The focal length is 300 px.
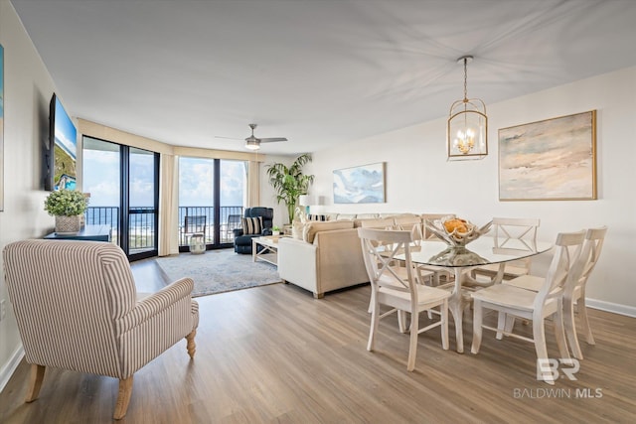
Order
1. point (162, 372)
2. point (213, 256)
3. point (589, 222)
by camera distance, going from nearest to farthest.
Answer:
point (162, 372)
point (589, 222)
point (213, 256)

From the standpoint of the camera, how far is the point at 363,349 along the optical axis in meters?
2.39

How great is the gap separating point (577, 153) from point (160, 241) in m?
7.29

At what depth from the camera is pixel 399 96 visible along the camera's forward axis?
3.80 m

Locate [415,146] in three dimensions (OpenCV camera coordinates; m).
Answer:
(1.72, -1.15, 5.21)

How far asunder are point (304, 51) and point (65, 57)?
2.22 metres

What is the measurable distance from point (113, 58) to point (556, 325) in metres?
4.24

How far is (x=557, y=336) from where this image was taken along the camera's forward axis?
6.84 ft

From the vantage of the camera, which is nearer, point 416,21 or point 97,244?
point 97,244

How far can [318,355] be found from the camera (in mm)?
2287

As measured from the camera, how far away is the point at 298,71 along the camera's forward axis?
3066mm

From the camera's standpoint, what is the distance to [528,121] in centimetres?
376

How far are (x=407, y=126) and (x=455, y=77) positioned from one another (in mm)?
2096

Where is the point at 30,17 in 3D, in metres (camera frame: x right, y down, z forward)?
(-2.09, -1.41, 2.15)

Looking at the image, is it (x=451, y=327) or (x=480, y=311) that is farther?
(x=451, y=327)

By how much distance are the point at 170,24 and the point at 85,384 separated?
2.58m

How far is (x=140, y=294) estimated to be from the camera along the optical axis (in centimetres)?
221

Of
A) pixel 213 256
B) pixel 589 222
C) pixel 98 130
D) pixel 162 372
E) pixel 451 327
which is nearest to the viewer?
pixel 162 372

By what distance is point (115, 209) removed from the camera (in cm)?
577

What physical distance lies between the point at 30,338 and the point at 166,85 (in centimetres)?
274

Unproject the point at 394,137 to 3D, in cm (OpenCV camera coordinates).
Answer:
(144, -141, 561)

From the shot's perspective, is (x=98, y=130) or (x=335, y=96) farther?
(x=98, y=130)

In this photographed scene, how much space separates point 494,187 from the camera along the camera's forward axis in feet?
13.5
